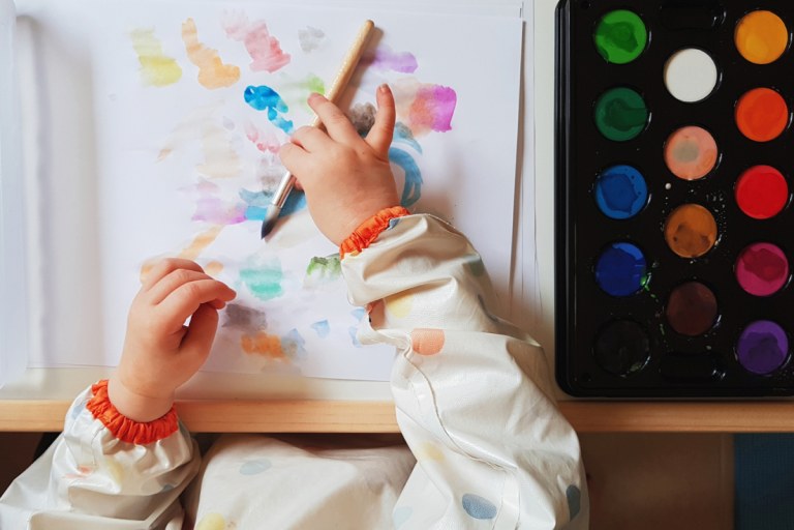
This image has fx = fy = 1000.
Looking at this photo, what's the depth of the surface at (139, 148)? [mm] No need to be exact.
613 mm
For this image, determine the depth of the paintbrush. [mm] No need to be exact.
605 mm
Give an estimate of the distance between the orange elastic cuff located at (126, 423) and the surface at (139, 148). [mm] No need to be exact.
168 mm
